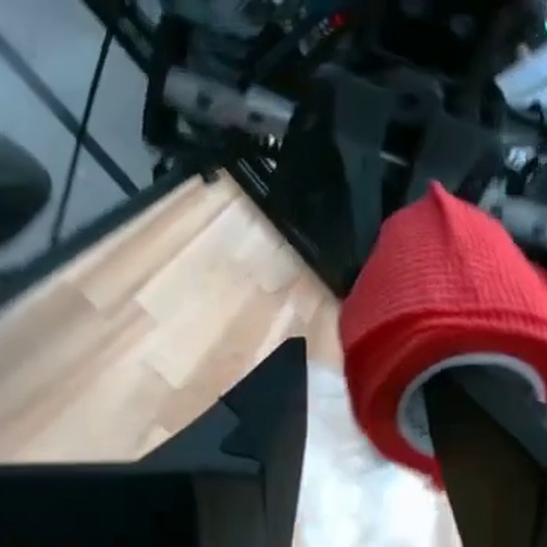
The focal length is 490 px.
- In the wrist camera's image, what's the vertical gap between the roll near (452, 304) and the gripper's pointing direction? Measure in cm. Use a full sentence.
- For the arm to point straight at the roll near (452, 304), its up/down shift in the gripper's own frame is 2.0 centimetres up.
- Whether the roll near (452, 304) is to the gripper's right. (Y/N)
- Y.
